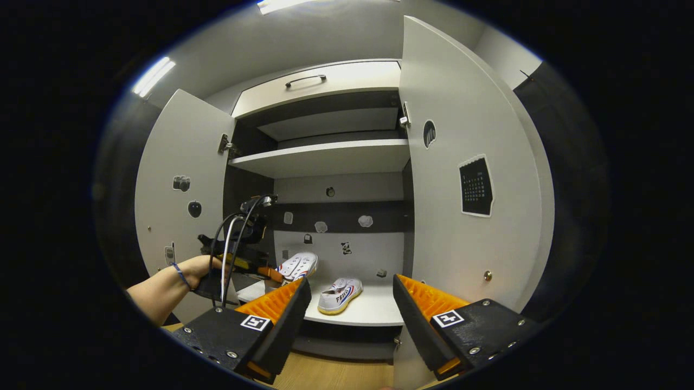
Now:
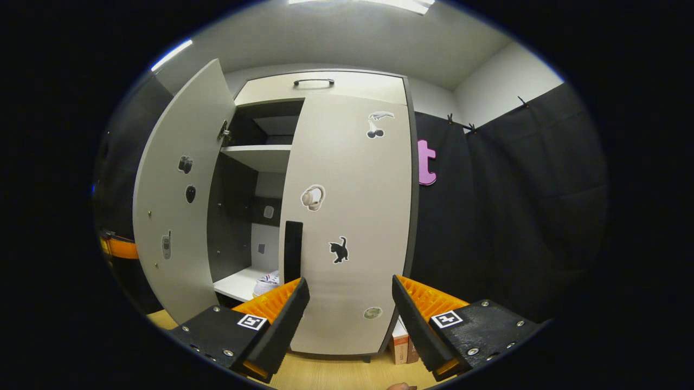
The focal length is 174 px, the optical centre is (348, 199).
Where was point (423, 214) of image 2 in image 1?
hidden
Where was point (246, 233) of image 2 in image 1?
[270, 241]
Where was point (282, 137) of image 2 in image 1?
[291, 141]
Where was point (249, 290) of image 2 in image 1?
hidden
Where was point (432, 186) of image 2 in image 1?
hidden
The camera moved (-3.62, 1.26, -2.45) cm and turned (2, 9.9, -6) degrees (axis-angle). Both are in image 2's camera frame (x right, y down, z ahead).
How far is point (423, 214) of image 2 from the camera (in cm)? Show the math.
In image 1: hidden, so can't triangulate
Depth by eye ≈ 78.1 cm
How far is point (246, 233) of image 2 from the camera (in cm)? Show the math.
In image 1: (270, 241)
Lens distortion: too large to triangulate
Depth by eye ≈ 52.5 cm
